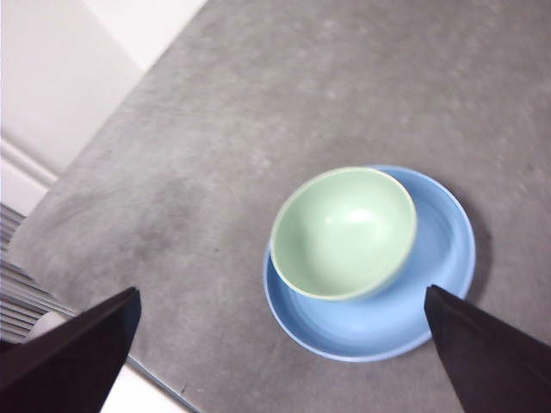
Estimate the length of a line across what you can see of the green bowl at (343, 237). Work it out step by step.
True size: about 13.2 cm
Edge pixels: (271, 233), (415, 233)
Size in the image = 415 - 271 = 144 px
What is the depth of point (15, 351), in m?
0.085
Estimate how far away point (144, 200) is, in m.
0.605
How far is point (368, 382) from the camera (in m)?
0.327
